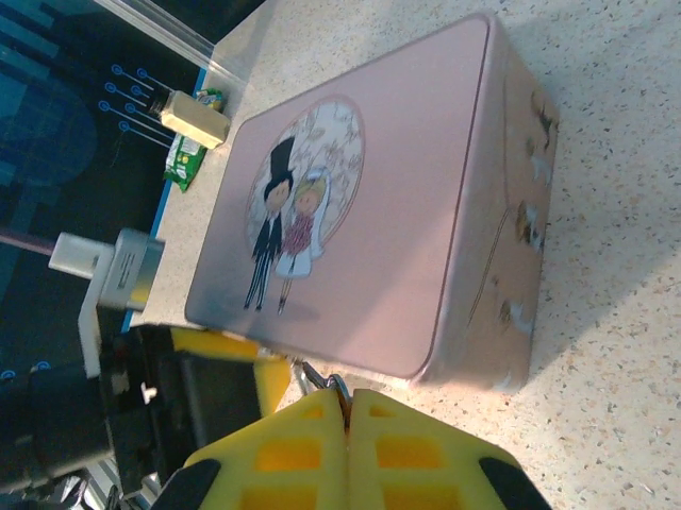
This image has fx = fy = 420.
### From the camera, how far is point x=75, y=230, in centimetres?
69.2

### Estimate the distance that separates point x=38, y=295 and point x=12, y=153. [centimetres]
22.4

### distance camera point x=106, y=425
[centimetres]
20.1

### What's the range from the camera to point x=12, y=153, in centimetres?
63.5

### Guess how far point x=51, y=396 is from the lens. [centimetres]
20.7

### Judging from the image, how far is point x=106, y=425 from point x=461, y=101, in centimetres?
22.4

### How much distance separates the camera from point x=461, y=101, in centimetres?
17.9

